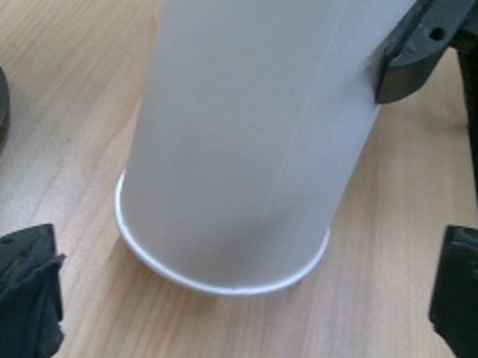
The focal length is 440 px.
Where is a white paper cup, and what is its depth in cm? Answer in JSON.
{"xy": [259, 109], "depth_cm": 11.8}
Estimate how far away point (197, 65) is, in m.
0.118
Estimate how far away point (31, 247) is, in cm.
8.1
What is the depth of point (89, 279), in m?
0.187
